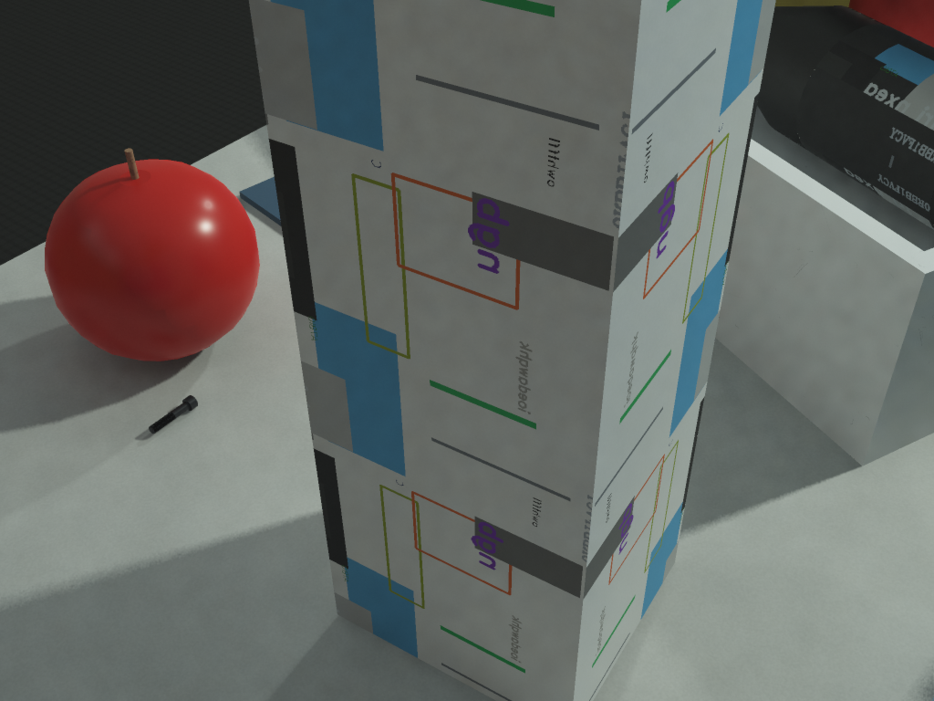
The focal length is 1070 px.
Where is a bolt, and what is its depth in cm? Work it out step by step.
Pixel: (174, 413)
Endpoints: (150, 429), (195, 399)
Size in pixels = √((195 − 150)² + (429 − 399)²) = 54 px
Actual size ≈ 1.8 cm
Distance from the camera = focal length × actual size / size in pixels = 1070 × 1.8 / 54 = 35.7 cm
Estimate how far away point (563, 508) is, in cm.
21.6
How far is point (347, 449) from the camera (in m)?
0.246
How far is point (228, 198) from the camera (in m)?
0.363
